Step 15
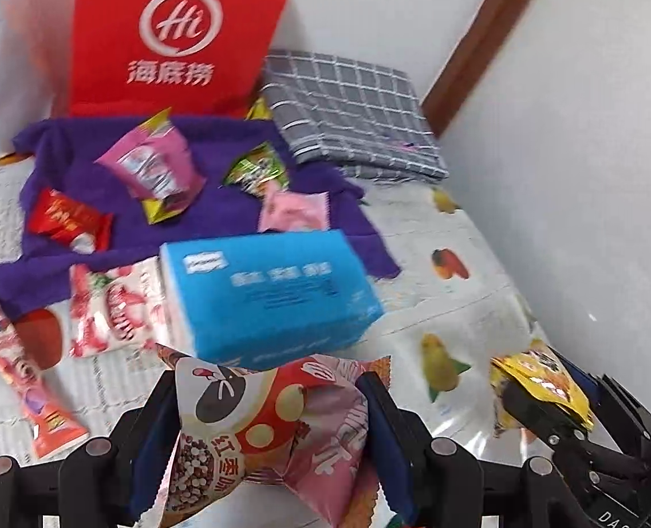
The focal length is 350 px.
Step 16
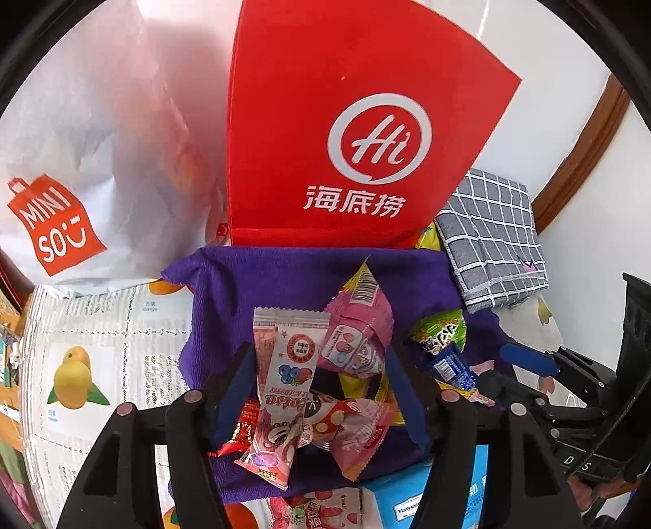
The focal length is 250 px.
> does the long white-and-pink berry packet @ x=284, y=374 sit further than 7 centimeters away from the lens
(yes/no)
yes
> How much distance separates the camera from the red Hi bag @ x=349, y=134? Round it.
Depth: 16 centimeters.
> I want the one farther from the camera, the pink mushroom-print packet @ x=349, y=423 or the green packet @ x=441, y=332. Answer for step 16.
The green packet is the farther one.
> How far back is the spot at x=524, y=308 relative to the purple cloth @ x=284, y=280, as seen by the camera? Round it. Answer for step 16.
10 centimeters, approximately.
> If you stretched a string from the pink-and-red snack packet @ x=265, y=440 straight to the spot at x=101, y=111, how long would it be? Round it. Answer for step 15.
39 centimeters or so.
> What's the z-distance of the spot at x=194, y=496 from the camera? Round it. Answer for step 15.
Depth: 8 centimeters.
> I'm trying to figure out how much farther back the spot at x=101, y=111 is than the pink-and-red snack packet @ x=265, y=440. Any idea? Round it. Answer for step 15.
by 22 centimeters
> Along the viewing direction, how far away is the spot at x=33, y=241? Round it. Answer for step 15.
Somewhere near 19 centimeters.
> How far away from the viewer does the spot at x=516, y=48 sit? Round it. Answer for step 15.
The depth is 55 centimeters.
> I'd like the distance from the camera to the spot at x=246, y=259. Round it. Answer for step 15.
I'd say 24 centimeters.
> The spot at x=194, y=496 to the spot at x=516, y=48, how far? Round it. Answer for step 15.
It's about 83 centimeters.
